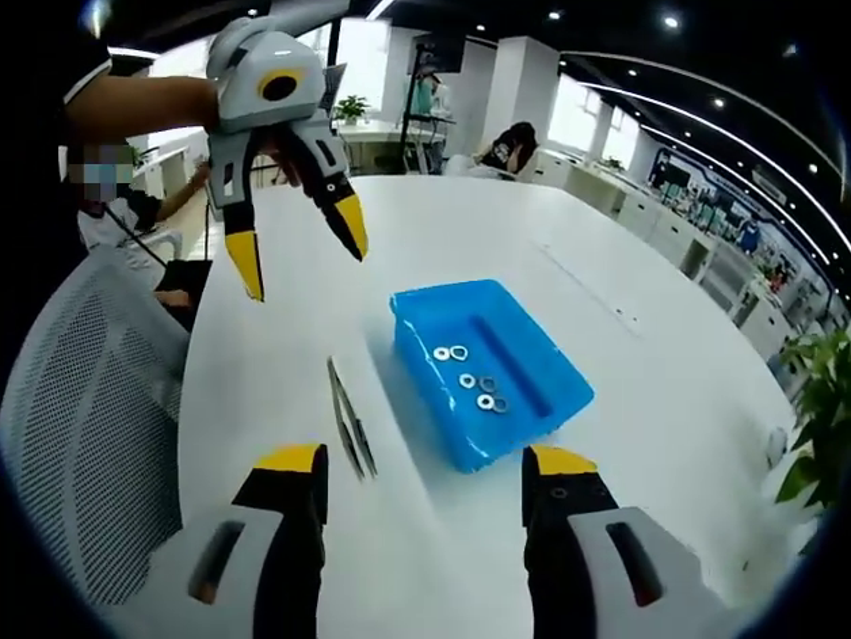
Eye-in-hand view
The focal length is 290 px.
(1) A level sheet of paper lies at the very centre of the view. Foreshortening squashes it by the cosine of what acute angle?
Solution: approximately 48 degrees
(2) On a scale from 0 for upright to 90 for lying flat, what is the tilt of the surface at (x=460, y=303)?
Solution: approximately 4 degrees
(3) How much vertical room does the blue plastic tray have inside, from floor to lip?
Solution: approximately 0.050 meters
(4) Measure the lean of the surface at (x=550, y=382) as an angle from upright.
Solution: approximately 7 degrees
